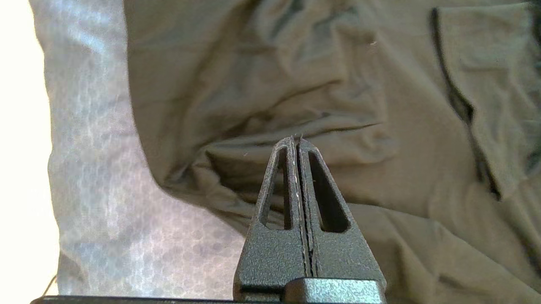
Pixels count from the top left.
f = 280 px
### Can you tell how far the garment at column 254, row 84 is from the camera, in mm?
About 189 mm.

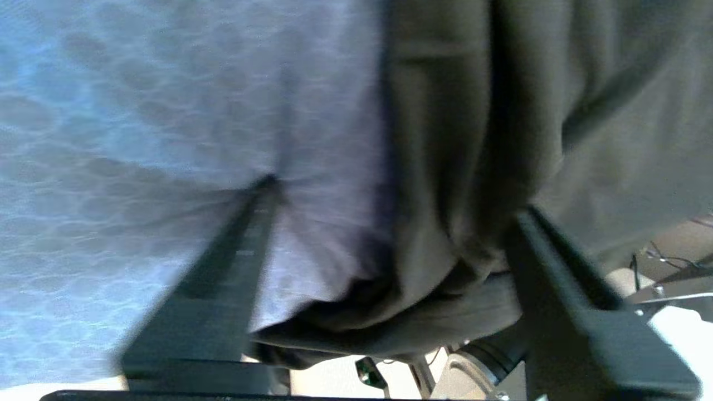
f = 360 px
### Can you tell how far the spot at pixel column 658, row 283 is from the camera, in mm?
About 328 mm.

